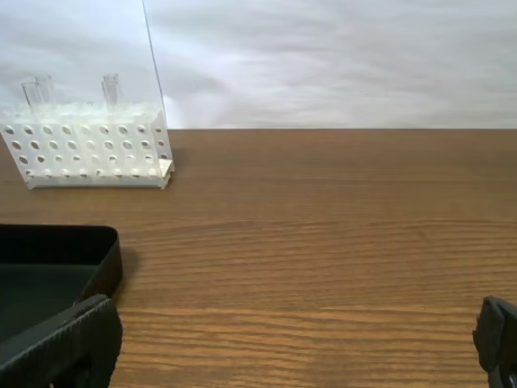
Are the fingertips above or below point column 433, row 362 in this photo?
above

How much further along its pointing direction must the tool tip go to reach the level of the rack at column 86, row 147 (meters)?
0.318

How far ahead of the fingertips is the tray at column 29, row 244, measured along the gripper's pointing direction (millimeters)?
177

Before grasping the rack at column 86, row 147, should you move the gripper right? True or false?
false

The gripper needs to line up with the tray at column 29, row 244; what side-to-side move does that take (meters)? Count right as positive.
-0.259

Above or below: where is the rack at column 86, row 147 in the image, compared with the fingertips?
above

